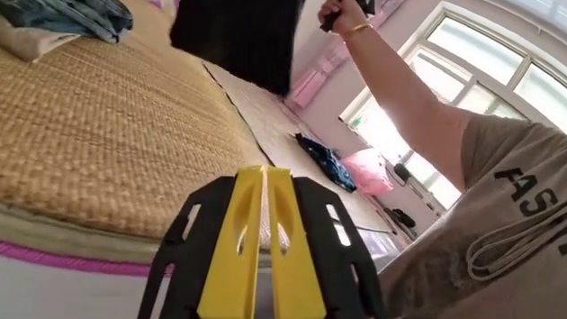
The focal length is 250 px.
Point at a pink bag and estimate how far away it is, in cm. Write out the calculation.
Pixel: (369, 171)
Opposite edges: (358, 151), (379, 194)
Apparent span = sqrt((379 - 358)^2 + (194 - 151)^2) = 48 px
Physical span ≈ 32.7 cm
Depth = focal length * physical span / apparent span = 250 * 32.7 / 48 = 170.3 cm
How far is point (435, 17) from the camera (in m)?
2.139
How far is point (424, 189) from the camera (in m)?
1.931
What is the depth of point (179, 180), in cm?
31.1
